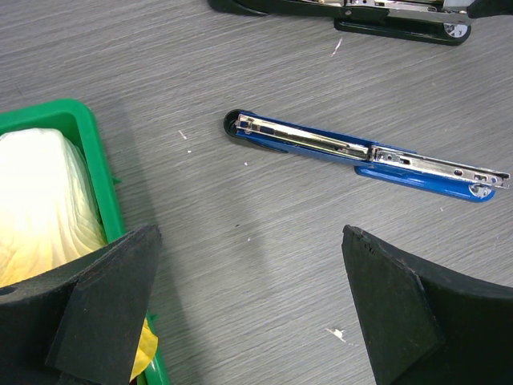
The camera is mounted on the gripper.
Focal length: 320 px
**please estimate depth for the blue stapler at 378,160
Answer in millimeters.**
Roughly 296 millimeters

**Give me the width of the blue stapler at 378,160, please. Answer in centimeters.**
Roughly 3.5 centimeters

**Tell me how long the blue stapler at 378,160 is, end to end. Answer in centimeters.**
Roughly 27.8 centimeters

